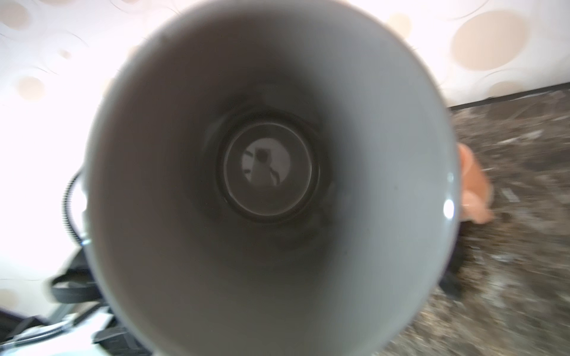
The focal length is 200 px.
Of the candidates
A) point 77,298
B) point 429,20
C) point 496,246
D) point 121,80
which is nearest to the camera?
point 121,80

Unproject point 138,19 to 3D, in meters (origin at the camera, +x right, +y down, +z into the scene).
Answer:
(-0.406, -0.408, 0.553)

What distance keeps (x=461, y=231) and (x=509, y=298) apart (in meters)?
0.092

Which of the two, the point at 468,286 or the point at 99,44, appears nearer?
the point at 468,286

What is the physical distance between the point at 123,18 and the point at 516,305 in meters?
0.938

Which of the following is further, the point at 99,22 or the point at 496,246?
the point at 99,22

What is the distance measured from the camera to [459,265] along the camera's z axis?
28.2 centimetres

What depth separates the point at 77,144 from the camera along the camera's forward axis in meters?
0.526

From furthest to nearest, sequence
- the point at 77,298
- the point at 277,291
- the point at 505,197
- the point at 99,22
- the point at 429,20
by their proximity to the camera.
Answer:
the point at 99,22
the point at 429,20
the point at 505,197
the point at 77,298
the point at 277,291

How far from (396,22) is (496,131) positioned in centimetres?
28.2

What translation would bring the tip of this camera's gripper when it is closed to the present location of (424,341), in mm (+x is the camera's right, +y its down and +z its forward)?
(187, 156, 171)

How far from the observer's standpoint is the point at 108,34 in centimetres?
53.2

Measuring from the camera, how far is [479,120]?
15.27 inches

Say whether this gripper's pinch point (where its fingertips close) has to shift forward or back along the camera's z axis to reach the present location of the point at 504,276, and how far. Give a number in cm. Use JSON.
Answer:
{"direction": "forward", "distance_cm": 15.0}

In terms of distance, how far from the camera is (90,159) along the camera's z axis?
0.144 feet

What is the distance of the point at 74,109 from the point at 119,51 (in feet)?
0.604

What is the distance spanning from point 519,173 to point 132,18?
0.902m

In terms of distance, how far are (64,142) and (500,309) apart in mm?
900

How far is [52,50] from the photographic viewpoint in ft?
1.625

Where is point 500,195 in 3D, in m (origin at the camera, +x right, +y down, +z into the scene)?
(0.319, 0.027, 0.294)

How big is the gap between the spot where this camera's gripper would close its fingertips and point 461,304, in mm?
302

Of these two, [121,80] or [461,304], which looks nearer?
[121,80]

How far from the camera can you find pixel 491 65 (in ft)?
1.253

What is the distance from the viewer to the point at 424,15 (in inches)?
15.29

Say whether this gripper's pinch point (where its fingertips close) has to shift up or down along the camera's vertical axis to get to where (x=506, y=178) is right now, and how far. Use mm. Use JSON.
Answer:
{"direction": "up", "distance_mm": 47}

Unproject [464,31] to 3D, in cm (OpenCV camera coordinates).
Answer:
(33.4, -25.2, 36.8)

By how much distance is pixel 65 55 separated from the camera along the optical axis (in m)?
0.504
